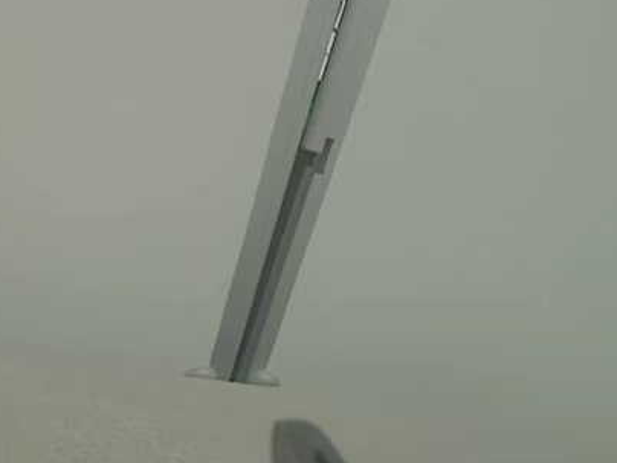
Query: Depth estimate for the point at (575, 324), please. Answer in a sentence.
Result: From the viewpoint of this photo, the point at (575, 324) is 96.2 centimeters away.
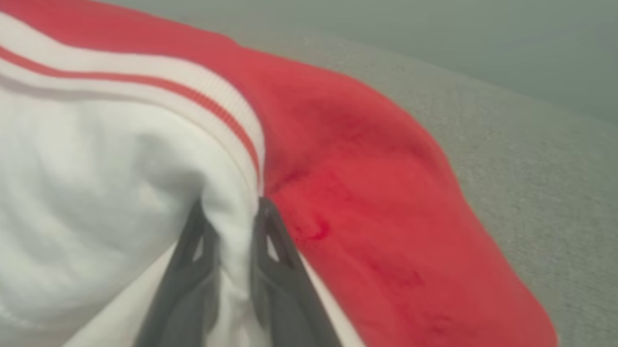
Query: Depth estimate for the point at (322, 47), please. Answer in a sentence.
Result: From the viewpoint of this photo, the point at (322, 47) is 31.7 centimeters away.
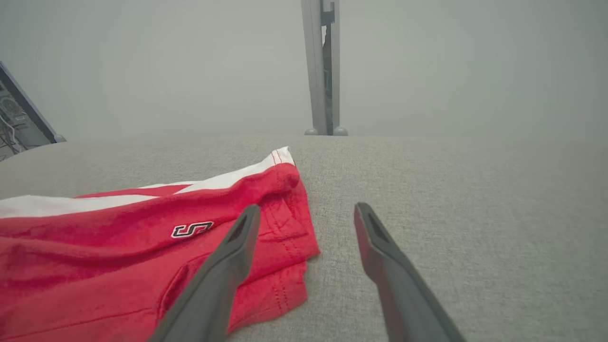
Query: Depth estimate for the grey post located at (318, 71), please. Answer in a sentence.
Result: From the viewpoint of this photo, the grey post located at (318, 71) is 53.3 centimeters away.
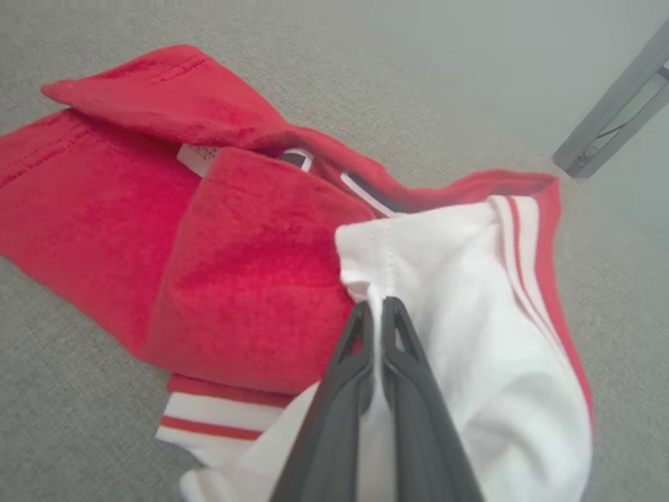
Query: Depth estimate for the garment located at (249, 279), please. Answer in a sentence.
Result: From the viewpoint of this photo, the garment located at (249, 279) is 11.2 centimeters away.
